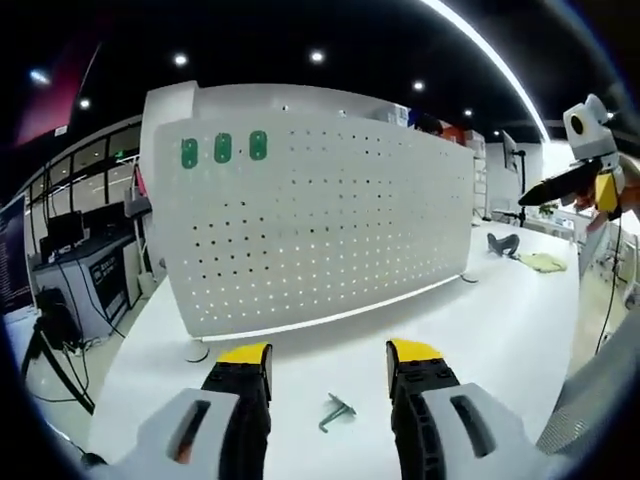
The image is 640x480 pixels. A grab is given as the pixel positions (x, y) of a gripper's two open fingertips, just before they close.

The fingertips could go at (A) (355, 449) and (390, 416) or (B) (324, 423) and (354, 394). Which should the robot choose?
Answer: B

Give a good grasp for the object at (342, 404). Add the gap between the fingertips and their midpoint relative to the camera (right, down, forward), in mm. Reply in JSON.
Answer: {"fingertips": [[330, 416], [348, 399]], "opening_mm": 34, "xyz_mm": [17, 195, 197]}

